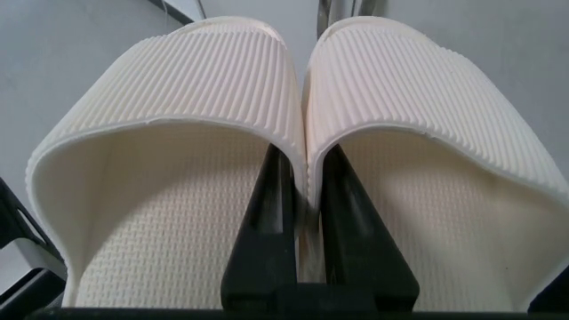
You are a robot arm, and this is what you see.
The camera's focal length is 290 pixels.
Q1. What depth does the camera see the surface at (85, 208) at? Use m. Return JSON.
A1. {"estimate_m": 0.125}

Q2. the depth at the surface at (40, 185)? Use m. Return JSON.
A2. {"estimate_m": 0.102}

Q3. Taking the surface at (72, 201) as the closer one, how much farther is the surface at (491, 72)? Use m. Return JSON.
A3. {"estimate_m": 0.106}

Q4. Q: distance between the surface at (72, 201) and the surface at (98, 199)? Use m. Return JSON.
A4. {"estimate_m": 0.011}

